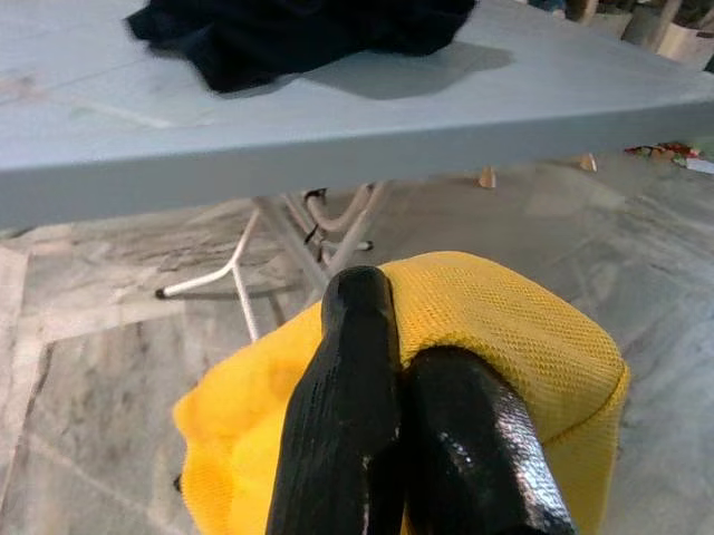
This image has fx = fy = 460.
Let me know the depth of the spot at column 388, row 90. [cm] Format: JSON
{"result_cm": 36.6}
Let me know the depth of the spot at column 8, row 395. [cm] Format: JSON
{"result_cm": 94.2}
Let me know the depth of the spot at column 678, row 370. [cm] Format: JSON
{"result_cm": 112.8}
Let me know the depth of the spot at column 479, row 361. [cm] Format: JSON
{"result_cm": 6.7}
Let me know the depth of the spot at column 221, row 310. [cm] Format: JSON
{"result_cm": 115.0}
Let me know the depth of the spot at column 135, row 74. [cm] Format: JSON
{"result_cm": 33.7}
